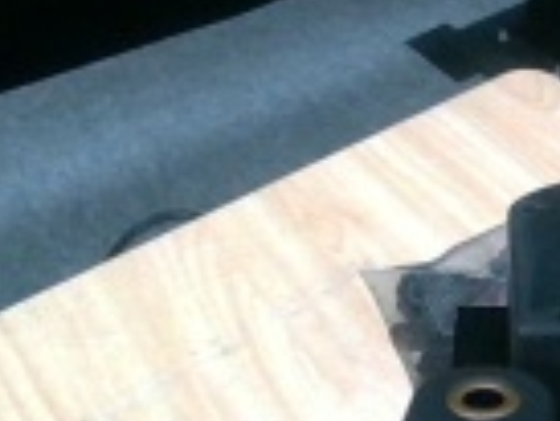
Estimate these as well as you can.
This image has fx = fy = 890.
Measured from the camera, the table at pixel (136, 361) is 17.0 inches away.
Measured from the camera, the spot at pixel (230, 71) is 65.0 inches away.
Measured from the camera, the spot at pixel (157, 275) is 18.4 inches away.
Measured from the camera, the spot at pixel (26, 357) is 17.4 inches away.
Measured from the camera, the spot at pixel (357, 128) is 59.6 inches away.
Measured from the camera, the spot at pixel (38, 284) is 52.6 inches away.
